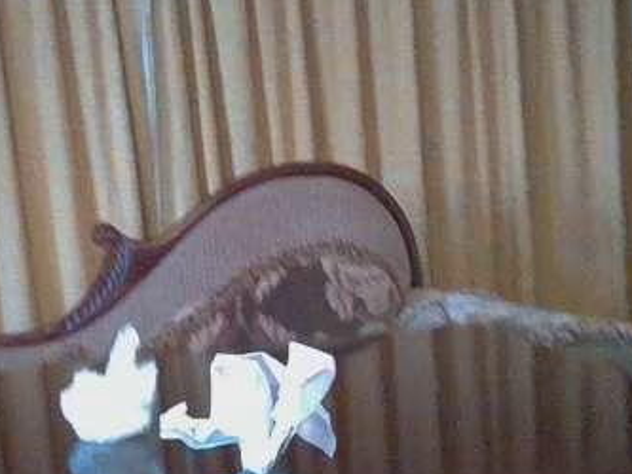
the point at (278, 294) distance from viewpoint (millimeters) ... 1675
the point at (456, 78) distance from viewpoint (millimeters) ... 2612
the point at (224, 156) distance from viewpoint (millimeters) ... 2480
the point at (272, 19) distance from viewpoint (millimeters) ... 2508
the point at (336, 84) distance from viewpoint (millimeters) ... 2546
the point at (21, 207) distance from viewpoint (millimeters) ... 2331
